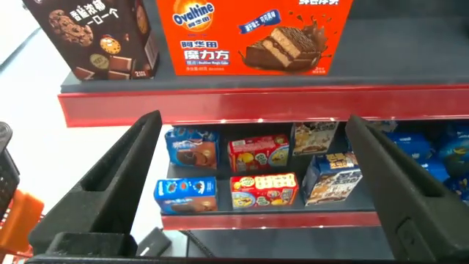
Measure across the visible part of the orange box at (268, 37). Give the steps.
True span: about 15.7 cm
Edges: (166, 37), (339, 37)
Span in the image = 339 - 166 = 173 px
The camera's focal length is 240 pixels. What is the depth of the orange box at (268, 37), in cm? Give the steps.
Distance from the camera = focal length * true span / span in the image = 240 * 15.7 / 173 = 21.8 cm
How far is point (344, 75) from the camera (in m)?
0.24
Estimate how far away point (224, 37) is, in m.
0.22
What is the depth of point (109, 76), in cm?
23.8
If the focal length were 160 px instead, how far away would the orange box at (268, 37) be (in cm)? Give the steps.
Distance from the camera = focal length * true span / span in the image = 160 * 15.7 / 173 = 14.5 cm
